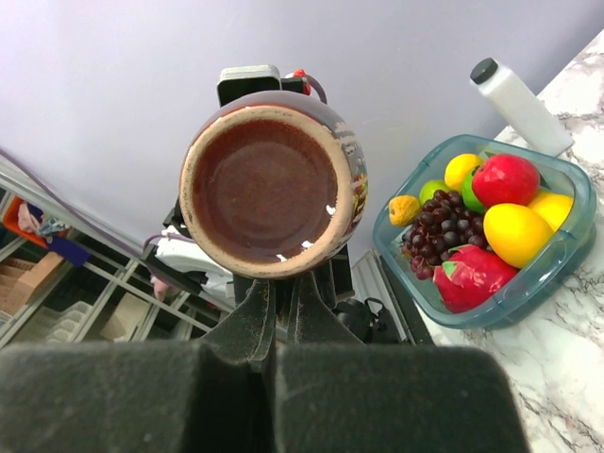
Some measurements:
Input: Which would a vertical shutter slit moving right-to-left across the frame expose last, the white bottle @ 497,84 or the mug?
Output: the mug
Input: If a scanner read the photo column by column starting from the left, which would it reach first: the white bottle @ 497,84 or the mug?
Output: the mug
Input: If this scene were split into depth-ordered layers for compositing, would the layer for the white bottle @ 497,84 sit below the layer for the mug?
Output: yes
